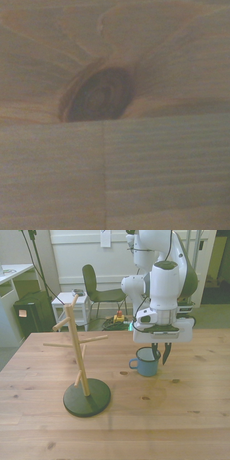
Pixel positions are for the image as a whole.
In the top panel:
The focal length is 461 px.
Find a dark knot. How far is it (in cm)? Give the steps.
Pixel: (100, 95)
Edges: (74, 95), (130, 93)
Apparent span = sqrt((130 - 74)^2 + (95 - 93)^2) = 56 px
True span ≈ 2.2 cm
Depth = focal length * true span / apparent span = 461 * 2.2 / 56 = 18.1 cm
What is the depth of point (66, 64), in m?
0.182
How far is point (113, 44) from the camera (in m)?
0.183
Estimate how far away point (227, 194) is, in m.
0.174
